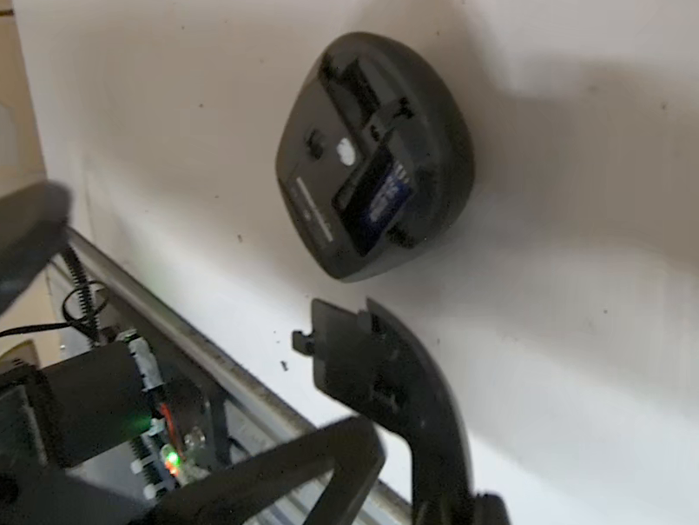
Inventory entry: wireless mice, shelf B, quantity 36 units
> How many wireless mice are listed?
The inventory lists 36 units.
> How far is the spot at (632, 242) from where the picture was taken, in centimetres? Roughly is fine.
13
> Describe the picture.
An upside-down black computer mouse with its battery compartment open lies on a white surface, next to dark robot parts and a detached black cover.
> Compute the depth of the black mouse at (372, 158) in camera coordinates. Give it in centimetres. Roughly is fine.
16
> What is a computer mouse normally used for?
Moving a cursor on a screen.
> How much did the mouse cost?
The photo doesn't show what the mouse cost, so I can't tell.
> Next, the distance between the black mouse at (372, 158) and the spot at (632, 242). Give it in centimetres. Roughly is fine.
7
